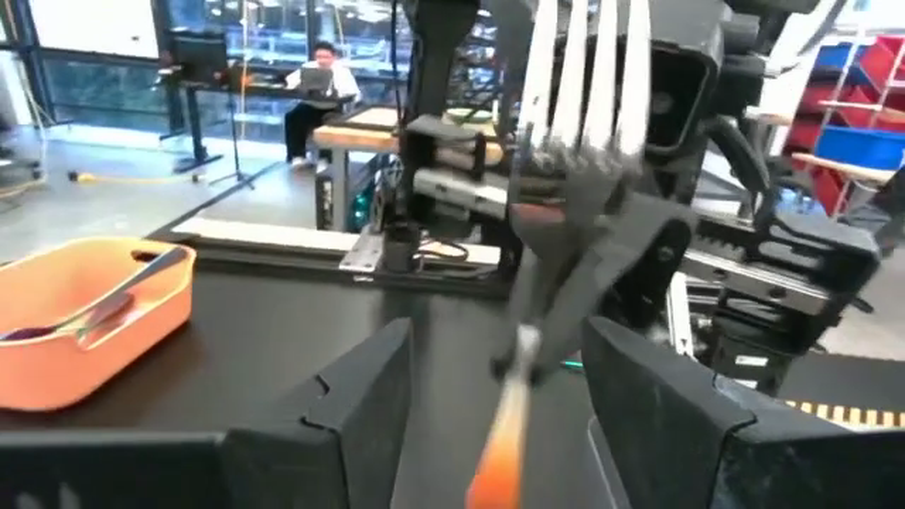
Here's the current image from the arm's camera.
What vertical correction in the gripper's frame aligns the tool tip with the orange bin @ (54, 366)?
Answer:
15.1cm down
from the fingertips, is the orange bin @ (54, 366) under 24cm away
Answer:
Nope
